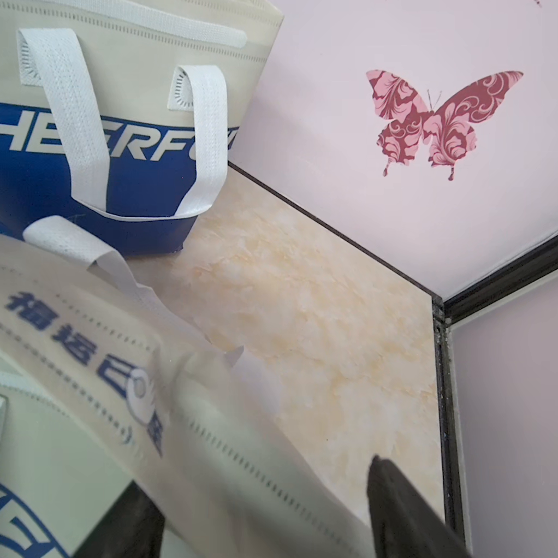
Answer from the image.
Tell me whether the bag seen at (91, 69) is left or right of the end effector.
Left, no doubt.
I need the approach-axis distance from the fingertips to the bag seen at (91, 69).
The bag seen at (91, 69): 0.186 metres.
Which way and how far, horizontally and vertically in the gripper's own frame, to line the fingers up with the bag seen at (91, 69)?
Move the gripper 0.107 metres left and 0.092 metres up.
